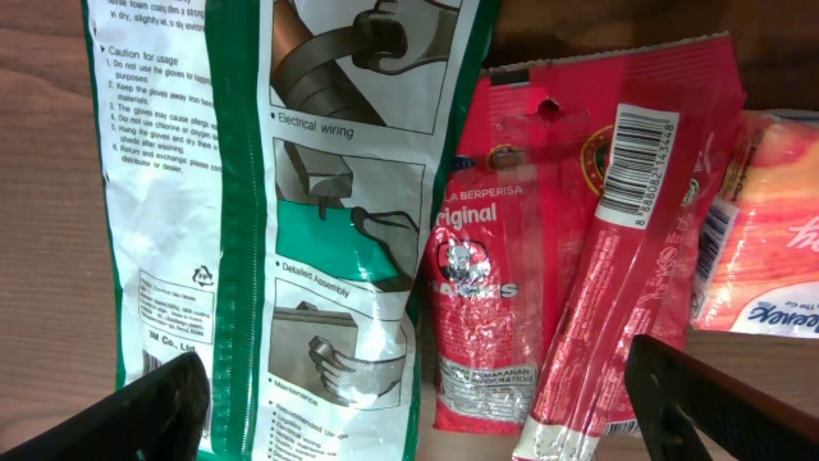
In the image from the wrist camera, what shift lines the gripper up on the orange packet in mm?
Answer: right by 112 mm and up by 20 mm
Report the distance the orange packet lies ahead of the fingertips along the gripper's heading. Measure in mm.
Answer: 45 mm
